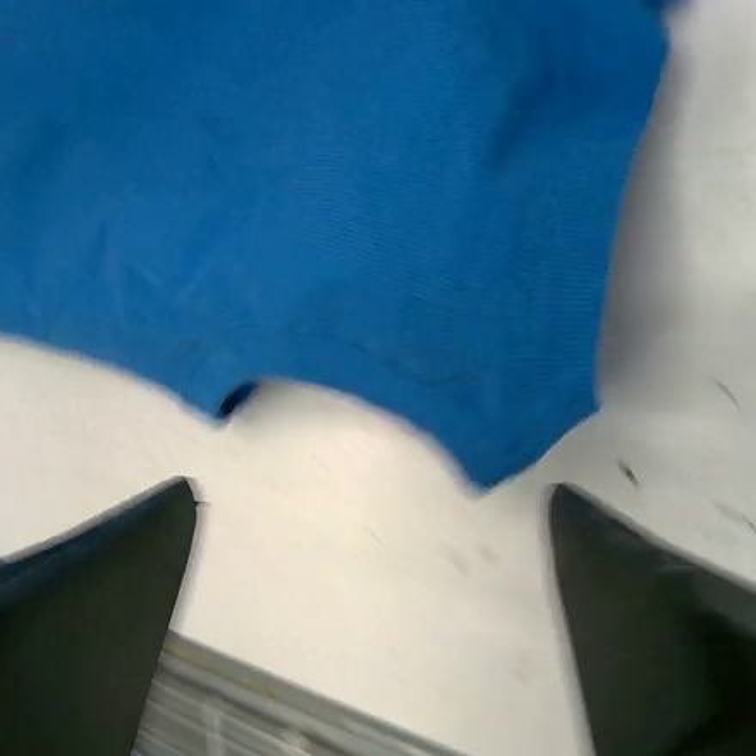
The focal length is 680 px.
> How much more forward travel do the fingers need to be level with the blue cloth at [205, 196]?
20.4 cm.
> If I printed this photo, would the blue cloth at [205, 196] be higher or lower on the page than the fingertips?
Higher.
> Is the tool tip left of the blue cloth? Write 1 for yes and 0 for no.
0
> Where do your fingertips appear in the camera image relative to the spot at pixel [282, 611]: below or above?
Above.
